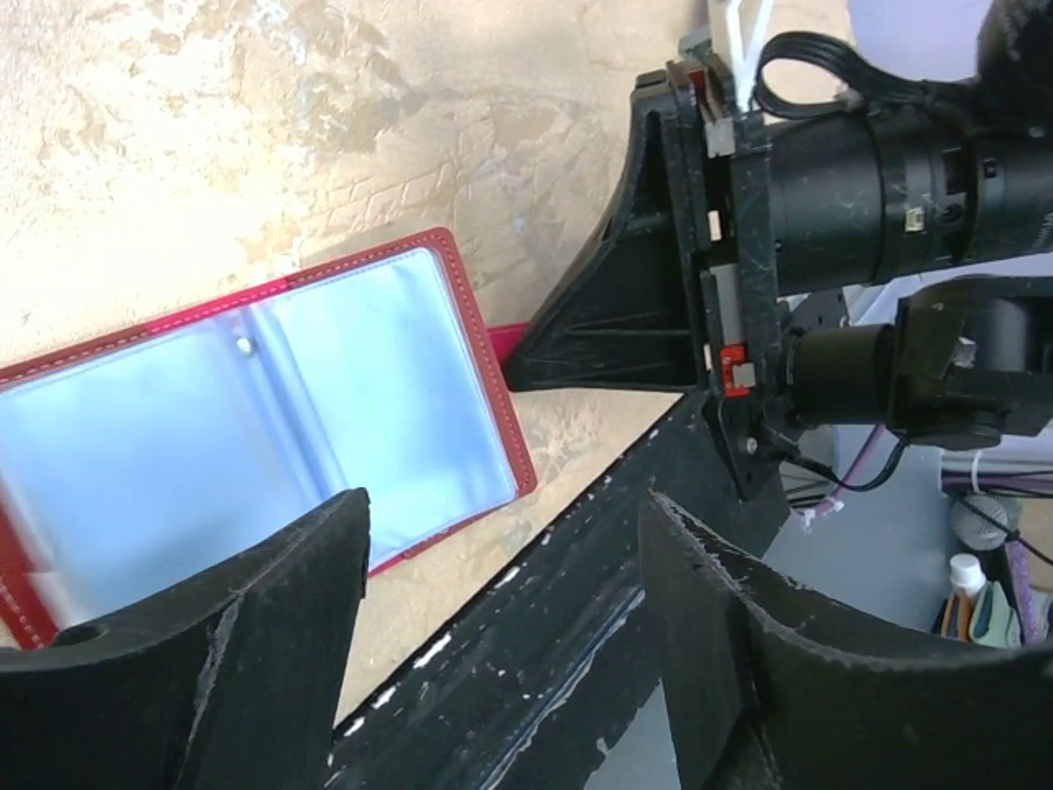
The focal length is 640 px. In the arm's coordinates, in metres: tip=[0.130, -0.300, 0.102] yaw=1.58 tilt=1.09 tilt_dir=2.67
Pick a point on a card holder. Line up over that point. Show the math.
Card holder: pixel (166, 443)
Going straight down, the gripper lands at: (342, 486)
Gap right in the image ≈ -0.052 m
Gap up in the image ≈ 0.013 m
Image right, in the arm's axes = (cos(yaw), sin(yaw)) = (cos(1.58), sin(1.58)) = (-0.009, 1.000)
Image up, in the arm's axes = (-sin(yaw), cos(yaw)) = (-1.000, -0.009)
Move = gap right × image right + gap up × image up = -0.052 × (-0.009, 1.000) + 0.013 × (-1.000, -0.009) = (-0.013, -0.052) m
Target = tip + move = (0.130, -0.300) + (-0.013, -0.052) = (0.117, -0.352) m
Distance to move = √((-0.013)² + (-0.052)²) = 0.054 m
Lined up already (within 0.02 m)? 0.054 ≥ 0.02, so no
